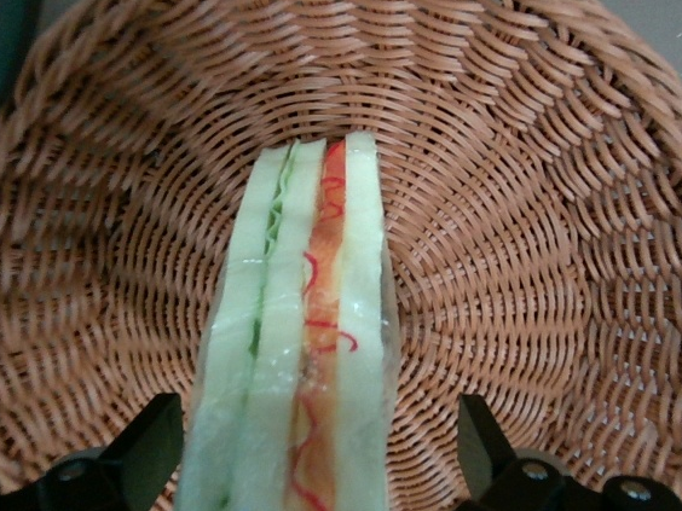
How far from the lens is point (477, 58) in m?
0.173

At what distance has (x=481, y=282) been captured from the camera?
7.79 inches

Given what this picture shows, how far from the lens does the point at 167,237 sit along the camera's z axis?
207 millimetres

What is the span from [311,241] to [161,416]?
6.7 cm

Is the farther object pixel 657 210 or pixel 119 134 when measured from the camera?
pixel 119 134

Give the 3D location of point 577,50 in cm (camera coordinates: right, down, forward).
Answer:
(7.9, -6.8, 15.1)

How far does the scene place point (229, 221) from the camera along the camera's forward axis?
0.204m

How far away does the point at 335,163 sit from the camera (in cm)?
17.0

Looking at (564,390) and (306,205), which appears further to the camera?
(564,390)

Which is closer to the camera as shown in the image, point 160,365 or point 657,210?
point 657,210

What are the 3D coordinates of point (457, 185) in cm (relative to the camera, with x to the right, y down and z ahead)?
(4.9, -2.9, 19.4)

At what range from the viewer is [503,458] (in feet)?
0.366

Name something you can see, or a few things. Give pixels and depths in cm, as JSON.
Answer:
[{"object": "sandwich", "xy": [300, 354], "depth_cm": 12.8}]

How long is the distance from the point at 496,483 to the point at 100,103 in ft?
0.586

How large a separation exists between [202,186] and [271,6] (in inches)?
3.03

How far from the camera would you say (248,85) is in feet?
0.642

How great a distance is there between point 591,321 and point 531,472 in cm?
12.4

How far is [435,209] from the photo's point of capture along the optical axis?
0.197 meters
